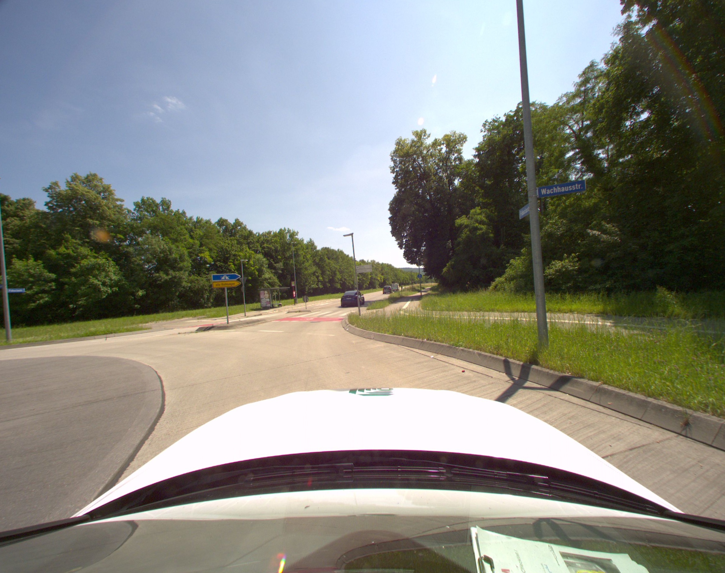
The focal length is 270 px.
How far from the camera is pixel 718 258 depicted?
9880 millimetres

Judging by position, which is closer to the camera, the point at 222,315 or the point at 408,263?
the point at 222,315

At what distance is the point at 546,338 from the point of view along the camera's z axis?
5575 mm

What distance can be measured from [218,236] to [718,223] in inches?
2016

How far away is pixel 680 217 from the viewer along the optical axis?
11.1 m

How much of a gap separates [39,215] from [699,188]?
5578 centimetres

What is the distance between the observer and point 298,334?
10336 mm

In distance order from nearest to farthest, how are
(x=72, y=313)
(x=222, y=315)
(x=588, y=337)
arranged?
(x=588, y=337) → (x=222, y=315) → (x=72, y=313)

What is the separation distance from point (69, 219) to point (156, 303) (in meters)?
13.3

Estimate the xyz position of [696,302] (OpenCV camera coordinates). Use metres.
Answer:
(10.11, 0.55, 8.34)

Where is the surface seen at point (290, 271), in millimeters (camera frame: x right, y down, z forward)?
(-16775, -2853, 58971)

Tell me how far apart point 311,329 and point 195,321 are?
15404 mm

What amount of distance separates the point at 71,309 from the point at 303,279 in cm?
3355

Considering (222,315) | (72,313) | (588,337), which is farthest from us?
(72,313)

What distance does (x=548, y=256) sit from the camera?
50.1ft

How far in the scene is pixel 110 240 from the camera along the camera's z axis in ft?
112

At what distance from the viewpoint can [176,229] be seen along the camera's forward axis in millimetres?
42860

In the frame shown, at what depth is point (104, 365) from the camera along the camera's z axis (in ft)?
21.0

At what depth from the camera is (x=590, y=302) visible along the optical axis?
34.1 ft

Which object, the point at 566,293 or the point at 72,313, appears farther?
the point at 72,313

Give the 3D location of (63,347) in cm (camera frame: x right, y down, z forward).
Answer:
(-1338, 271, 1192)

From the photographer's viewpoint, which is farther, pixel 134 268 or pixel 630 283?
pixel 134 268

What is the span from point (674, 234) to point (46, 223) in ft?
179
